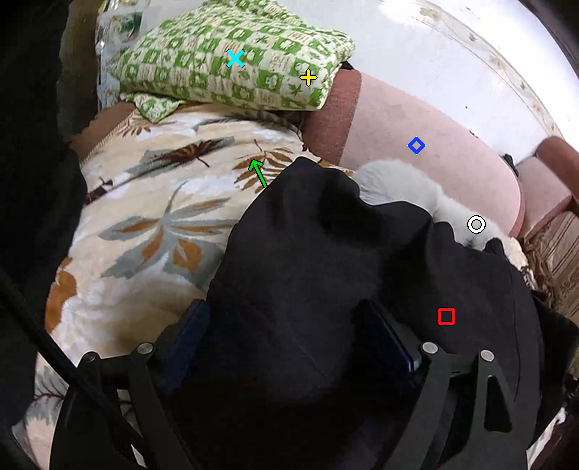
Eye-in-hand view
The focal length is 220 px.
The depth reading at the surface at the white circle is 26.9 cm.
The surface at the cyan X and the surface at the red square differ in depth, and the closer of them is the surface at the red square.
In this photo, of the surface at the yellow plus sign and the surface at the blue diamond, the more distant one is the surface at the blue diamond.
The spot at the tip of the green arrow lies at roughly 33.3 cm from the camera.
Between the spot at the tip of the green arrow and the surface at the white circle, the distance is 38.2 cm.
